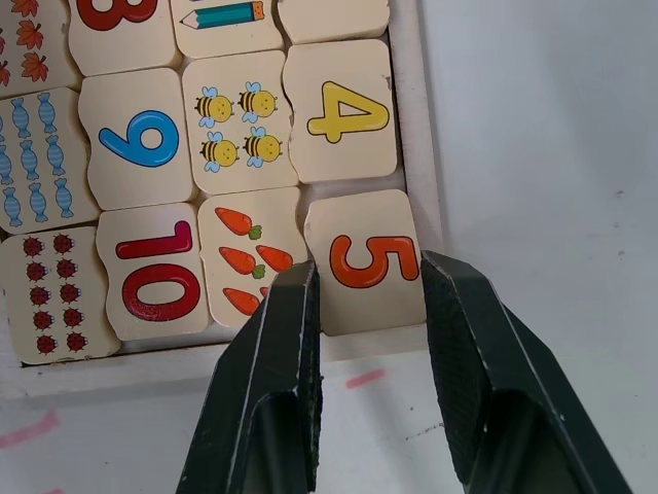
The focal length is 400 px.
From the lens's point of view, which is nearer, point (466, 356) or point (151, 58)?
point (466, 356)

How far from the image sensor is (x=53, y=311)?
0.360 feet

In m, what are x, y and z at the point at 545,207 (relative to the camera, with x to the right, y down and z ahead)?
(0.060, -0.011, 0.110)

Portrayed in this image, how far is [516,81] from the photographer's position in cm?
10.7

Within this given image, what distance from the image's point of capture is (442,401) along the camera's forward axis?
8.4 cm

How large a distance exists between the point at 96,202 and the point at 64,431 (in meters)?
0.068

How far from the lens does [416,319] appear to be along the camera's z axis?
0.098m

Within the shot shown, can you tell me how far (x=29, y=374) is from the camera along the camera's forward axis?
0.113 metres

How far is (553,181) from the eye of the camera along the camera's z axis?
0.110 metres

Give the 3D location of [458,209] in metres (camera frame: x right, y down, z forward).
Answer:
(0.035, -0.010, 0.110)

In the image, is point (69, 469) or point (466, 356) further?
point (69, 469)

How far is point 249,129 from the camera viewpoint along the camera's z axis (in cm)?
10.6

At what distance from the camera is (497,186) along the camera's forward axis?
11.0 centimetres

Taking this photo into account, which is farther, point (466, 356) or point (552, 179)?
point (552, 179)

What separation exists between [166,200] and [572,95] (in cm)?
11.3

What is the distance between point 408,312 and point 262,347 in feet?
0.141

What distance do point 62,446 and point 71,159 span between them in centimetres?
8.2

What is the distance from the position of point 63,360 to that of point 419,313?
99 millimetres

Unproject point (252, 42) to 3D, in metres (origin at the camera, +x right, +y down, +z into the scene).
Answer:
(-0.020, -0.053, 0.104)

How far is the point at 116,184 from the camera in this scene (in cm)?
10.7
